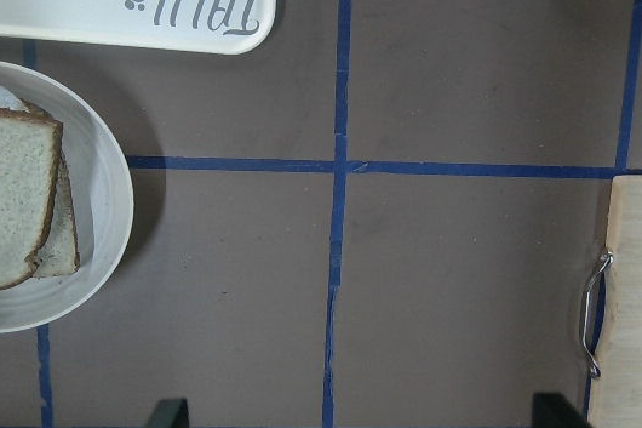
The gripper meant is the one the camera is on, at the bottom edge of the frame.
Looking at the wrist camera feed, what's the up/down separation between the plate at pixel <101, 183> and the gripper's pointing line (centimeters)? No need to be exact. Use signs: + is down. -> -4
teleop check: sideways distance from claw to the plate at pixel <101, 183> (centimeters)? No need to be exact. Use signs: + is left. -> 18
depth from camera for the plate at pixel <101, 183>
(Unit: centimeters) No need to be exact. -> 44
